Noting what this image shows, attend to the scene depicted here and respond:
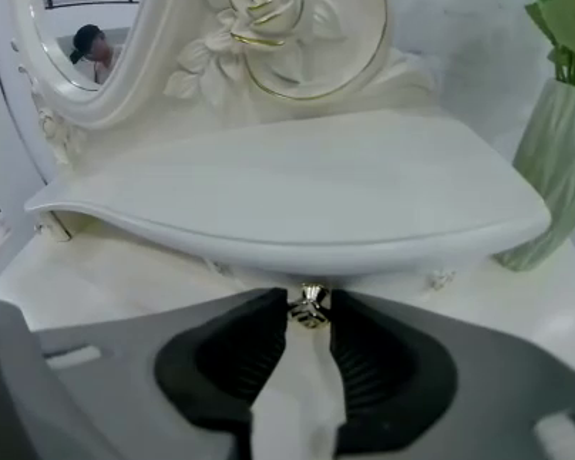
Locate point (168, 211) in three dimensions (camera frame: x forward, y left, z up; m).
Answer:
(0.107, 0.062, 0.008)

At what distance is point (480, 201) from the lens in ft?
0.192

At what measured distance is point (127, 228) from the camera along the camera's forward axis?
12.3cm

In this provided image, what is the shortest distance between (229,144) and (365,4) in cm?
14.4

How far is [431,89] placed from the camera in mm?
115

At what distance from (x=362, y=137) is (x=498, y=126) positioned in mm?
163

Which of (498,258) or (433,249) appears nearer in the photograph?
(433,249)

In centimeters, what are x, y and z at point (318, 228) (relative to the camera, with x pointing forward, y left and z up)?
(7.2, -1.0, 0.0)

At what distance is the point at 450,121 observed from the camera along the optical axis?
0.341ft

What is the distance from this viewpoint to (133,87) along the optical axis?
17.3 cm

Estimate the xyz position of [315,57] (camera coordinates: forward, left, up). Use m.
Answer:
(0.126, -0.018, 0.127)

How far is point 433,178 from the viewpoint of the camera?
74 millimetres

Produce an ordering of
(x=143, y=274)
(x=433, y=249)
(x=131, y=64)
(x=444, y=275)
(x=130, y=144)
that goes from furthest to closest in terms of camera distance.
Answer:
(x=130, y=144)
(x=143, y=274)
(x=131, y=64)
(x=444, y=275)
(x=433, y=249)

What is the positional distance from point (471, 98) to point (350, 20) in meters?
0.134

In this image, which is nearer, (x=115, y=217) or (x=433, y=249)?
(x=433, y=249)

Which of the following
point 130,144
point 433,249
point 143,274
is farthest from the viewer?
point 130,144

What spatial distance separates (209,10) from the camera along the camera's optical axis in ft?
0.381

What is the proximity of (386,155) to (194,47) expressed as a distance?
0.190 metres

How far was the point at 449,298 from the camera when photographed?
0.399ft

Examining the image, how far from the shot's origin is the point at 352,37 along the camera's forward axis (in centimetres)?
10.7

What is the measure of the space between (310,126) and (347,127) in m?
0.031

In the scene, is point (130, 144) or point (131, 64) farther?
point (130, 144)

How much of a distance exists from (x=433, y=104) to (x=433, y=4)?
0.091m
